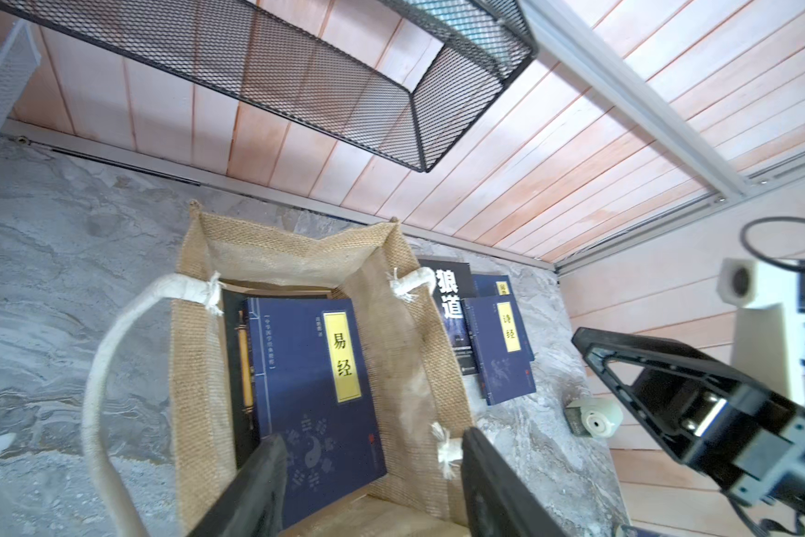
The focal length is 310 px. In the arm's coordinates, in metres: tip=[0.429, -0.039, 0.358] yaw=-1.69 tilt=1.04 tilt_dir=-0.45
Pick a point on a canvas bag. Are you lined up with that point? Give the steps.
Canvas bag: at (352, 262)
Where the gripper would land, going straight down: (232, 443)
Offset right in the image ~ 0.060 m
Offset up in the image ~ 0.147 m
Image right, in the arm's axes = (cos(yaw), sin(yaw)) = (cos(-1.69), sin(-1.69)) = (-0.119, -0.993)
Image up, in the arm's axes = (-sin(yaw), cos(yaw)) = (0.993, -0.119)
Move = offset right * image right + offset up * image up = 0.060 * (-0.119, -0.993) + 0.147 * (0.993, -0.119) = (0.139, -0.077) m
New position = tip + move = (0.429, -0.039) + (0.139, -0.077) = (0.568, -0.116) m
Distance to move = sqrt(0.139**2 + (-0.077)**2) = 0.159 m
Lined up (within 0.02 m)? 0.159 >= 0.02, so no
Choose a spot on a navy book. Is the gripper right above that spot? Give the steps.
Navy book: at (312, 381)
Where the gripper would land, going straight down: (232, 443)
Offset right in the image ~ 0.050 m
Offset up in the image ~ 0.051 m
Image right, in the arm's axes = (cos(yaw), sin(yaw)) = (cos(-1.69), sin(-1.69)) = (-0.119, -0.993)
Image up, in the arm's axes = (-sin(yaw), cos(yaw)) = (0.993, -0.119)
Move = offset right * image right + offset up * image up = 0.050 * (-0.119, -0.993) + 0.051 * (0.993, -0.119) = (0.045, -0.056) m
New position = tip + move = (0.429, -0.039) + (0.045, -0.056) = (0.474, -0.095) m
Distance to move = sqrt(0.045**2 + (-0.056)**2) = 0.072 m
Lined up (within 0.02 m)? 0.072 >= 0.02, so no
